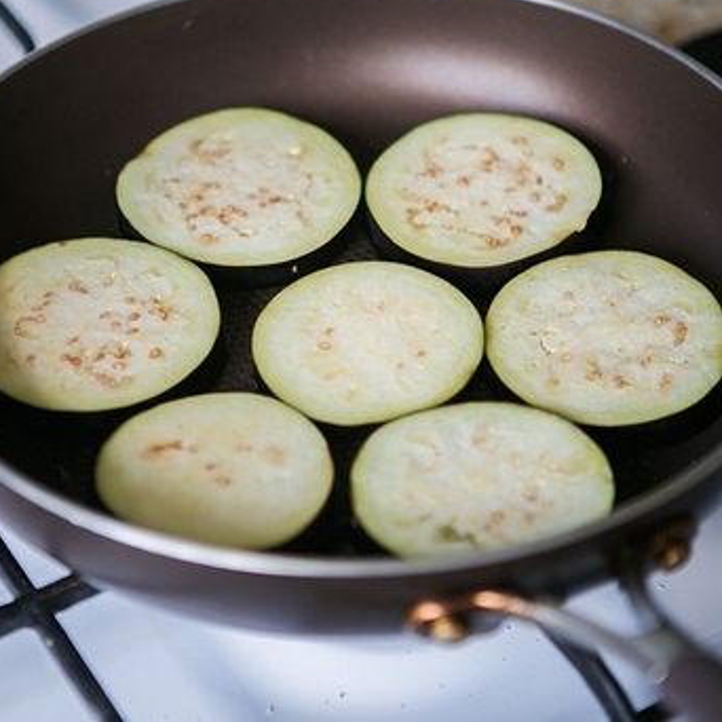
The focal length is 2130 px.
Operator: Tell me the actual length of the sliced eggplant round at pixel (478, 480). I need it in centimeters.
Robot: 7.3
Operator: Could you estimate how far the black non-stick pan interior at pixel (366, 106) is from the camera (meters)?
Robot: 0.748
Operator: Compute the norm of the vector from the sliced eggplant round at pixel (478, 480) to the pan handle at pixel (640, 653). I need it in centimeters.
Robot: 10.1
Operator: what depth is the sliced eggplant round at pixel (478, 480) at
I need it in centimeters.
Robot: 60.1
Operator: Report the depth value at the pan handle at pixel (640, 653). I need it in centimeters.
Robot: 51.2
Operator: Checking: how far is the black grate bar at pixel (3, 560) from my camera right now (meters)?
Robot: 0.591
